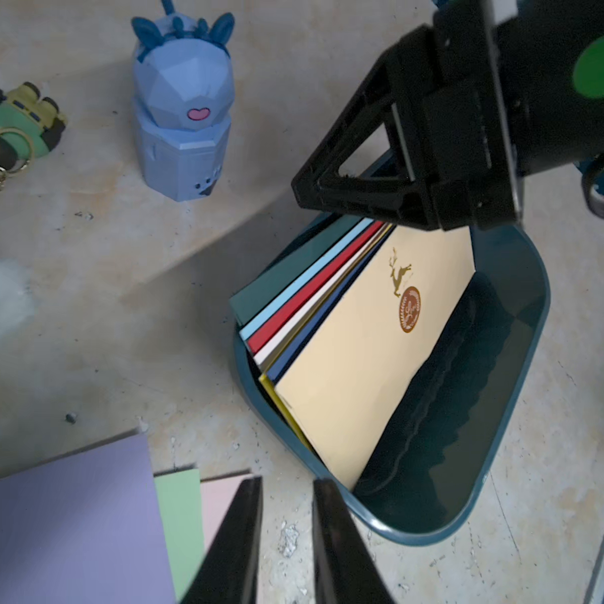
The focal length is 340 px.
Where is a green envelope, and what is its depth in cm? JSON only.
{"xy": [178, 487], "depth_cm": 19.6}
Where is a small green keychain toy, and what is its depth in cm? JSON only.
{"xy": [7, 129], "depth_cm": 20.4}
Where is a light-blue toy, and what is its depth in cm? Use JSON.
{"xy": [182, 59], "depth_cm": 17.8}
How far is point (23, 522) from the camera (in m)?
0.170
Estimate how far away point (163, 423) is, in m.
0.206
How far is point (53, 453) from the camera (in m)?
0.184
